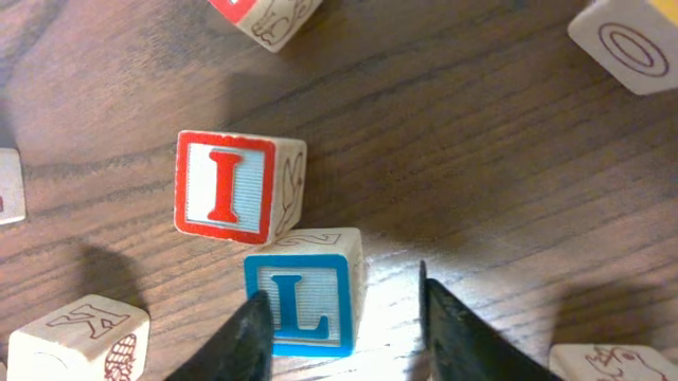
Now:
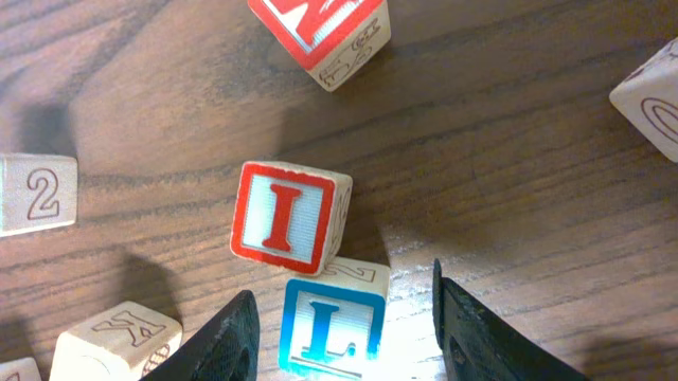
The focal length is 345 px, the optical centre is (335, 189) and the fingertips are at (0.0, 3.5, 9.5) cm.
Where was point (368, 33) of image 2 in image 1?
out of view
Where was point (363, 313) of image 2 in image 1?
[326, 276]
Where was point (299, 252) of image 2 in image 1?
[246, 222]
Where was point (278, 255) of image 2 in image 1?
[225, 228]
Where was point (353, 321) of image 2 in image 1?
[318, 287]
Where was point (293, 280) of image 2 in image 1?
[251, 256]
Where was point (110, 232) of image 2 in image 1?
[64, 224]
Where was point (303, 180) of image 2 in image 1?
[242, 144]
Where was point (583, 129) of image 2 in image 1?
[542, 68]
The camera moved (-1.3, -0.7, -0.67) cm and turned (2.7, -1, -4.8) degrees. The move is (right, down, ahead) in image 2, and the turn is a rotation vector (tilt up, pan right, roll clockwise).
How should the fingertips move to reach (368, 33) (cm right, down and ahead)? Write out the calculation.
In image 1: out of view, so can't triangulate
Estimated depth ≈ 10.3 cm
Right of the camera = (x - centre x) · depth / focal length = (368 - 335) · 10.3 / 345 = 1.0 cm
Down from the camera = (y - centre y) · depth / focal length = (33 - 189) · 10.3 / 345 = -4.7 cm
From the fingertips = (right, down, depth) - fingertips = (1.0, -4.7, 10.3) - (0.0, 3.5, 9.5) = (1.0, -8.2, 0.8) cm
Would the fingertips close on that exact spot? no
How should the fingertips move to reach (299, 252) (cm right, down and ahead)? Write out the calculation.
In image 1: (246, 222)
Lens distortion: small
With the camera's turn undone = (246, 222) rotated by (-2.7, 1, 4.8) degrees = (249, 231)
Disparity in x = 249 - 299 = -50 px
Pixels from centre = 249 - 335 = -86 px
Depth = (focal length · move right - pixels from centre · move ahead) / disparity = (345 · (-1.3) - (-86) · (-0.67)) / (-50) = (-448.5 - 57.62) / (-50) = -506.12 / (-50) = 10.1 cm
Right of the camera = (x - centre x) · depth / focal length = (299 - 335) · 10.1 / 345 = -1.1 cm
Down from the camera = (y - centre y) · depth / focal length = (252 - 189) · 10.1 / 345 = 1.8 cm
From the fingertips = (right, down, depth) - fingertips = (-1.1, 1.8, 10.1) - (0.0, 3.5, 9.5) = (-1.1, -1.7, 0.6) cm
Would the fingertips close on that exact spot? maybe
